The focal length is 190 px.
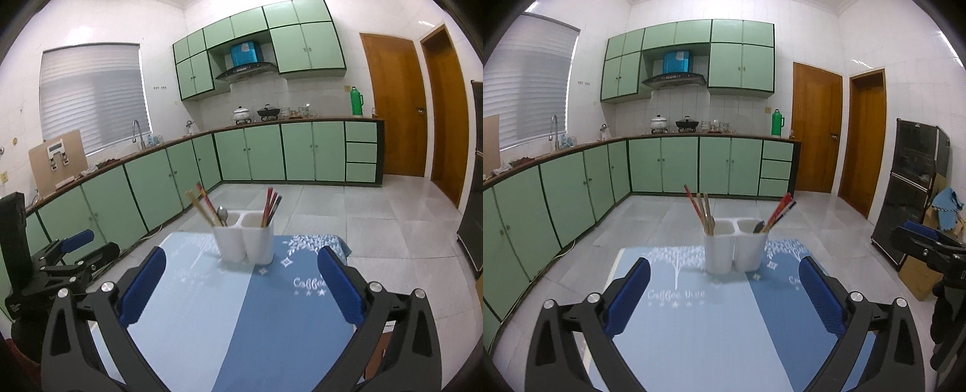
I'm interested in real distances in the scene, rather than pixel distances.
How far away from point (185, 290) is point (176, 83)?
2902mm

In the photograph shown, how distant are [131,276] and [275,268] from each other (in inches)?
16.04

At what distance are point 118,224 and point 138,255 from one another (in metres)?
0.321

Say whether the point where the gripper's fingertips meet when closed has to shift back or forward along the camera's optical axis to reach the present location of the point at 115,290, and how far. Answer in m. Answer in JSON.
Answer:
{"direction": "back", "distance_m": 0.066}

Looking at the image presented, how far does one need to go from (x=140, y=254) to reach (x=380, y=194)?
2.424 meters

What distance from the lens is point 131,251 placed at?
56.18 inches

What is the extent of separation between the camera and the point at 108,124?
1.571 metres

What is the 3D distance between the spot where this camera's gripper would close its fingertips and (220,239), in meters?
0.336

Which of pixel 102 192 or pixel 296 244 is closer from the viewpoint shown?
pixel 296 244

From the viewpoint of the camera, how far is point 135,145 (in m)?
1.899

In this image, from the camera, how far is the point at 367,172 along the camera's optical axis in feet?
5.657

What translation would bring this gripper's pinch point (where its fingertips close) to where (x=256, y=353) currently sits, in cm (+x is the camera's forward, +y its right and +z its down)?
(11.1, 2.4, 24.1)

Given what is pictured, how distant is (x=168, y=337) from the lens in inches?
11.07

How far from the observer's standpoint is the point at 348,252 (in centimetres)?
53.8

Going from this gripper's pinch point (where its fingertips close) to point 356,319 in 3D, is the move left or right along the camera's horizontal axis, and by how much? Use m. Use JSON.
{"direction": "right", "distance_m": 0.052}

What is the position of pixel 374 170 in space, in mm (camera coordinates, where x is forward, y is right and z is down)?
(1669, 1480, -297)

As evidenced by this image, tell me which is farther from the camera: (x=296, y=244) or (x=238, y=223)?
(x=296, y=244)

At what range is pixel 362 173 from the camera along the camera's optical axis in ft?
5.766

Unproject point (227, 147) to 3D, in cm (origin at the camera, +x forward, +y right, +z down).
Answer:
(240.4, -19.4, -66.3)

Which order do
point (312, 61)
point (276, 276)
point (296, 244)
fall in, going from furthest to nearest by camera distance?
point (312, 61), point (296, 244), point (276, 276)

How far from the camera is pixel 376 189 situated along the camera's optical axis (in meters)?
1.691

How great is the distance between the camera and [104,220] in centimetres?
119.6

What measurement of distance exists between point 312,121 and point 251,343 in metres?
2.013

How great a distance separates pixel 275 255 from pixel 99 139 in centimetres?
208.7

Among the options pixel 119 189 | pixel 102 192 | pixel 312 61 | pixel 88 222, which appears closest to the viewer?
pixel 88 222

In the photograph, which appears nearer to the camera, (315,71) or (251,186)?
(315,71)

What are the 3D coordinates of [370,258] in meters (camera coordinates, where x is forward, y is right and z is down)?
(0.928, 0.823, 0.396)
